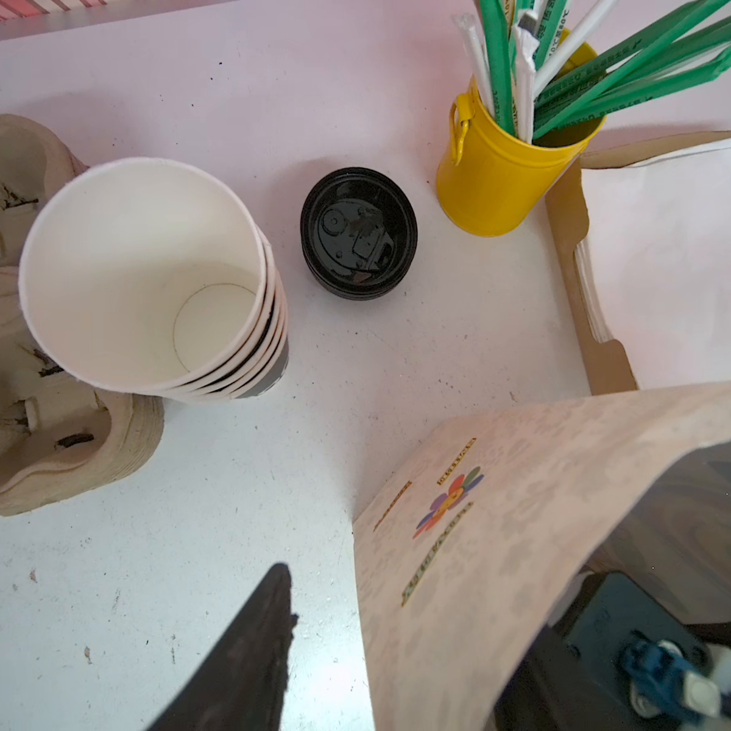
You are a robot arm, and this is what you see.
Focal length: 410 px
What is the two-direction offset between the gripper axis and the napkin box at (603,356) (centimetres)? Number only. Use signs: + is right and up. 18.1, -6.2
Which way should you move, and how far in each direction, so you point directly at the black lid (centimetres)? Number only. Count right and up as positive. -1.9, 2.3
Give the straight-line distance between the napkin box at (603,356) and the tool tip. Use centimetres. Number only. 30.7
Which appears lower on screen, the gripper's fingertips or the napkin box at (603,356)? the gripper's fingertips
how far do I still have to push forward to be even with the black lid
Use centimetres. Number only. 27.5
